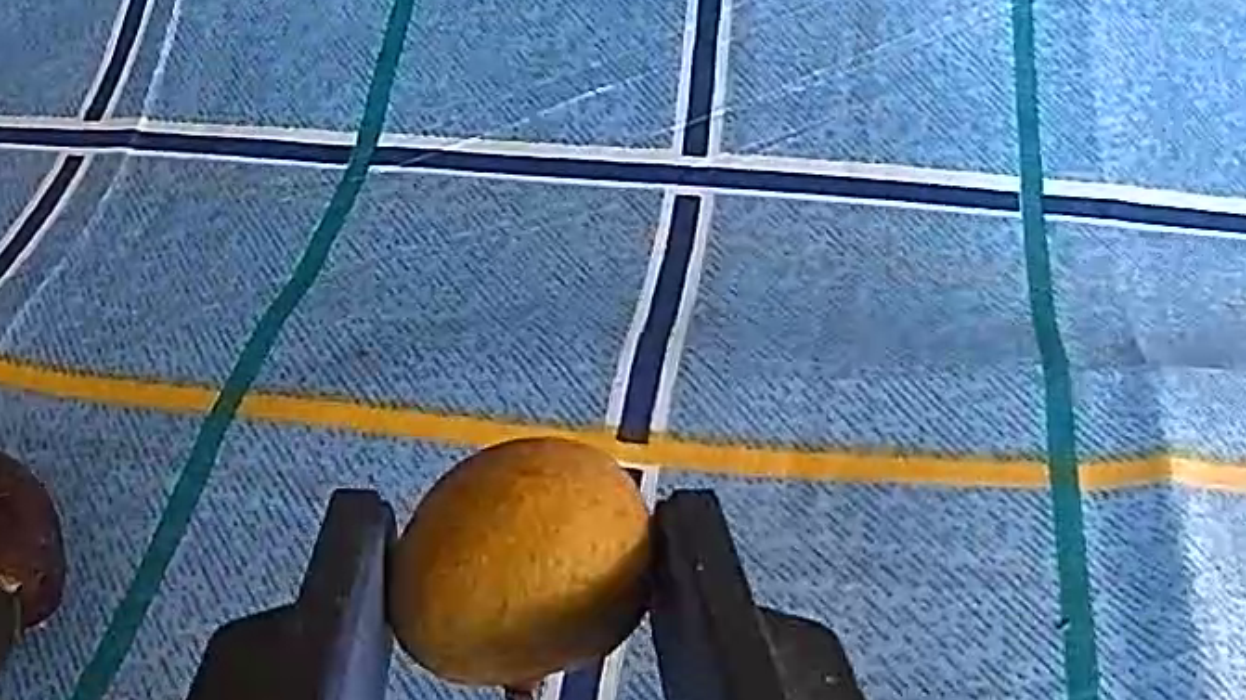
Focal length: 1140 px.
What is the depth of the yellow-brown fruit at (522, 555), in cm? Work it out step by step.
Real size ≈ 2.6 cm
Endpoints: (496, 689), (547, 434)
Size in the image = √((547 - 496)² + (689 - 434)²) = 260 px
Depth = focal length × real size / size in the image = 1140 × 2.6 / 260 = 11.4 cm
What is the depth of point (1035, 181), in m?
0.240
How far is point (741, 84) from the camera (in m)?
0.263
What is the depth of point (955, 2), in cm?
26.0
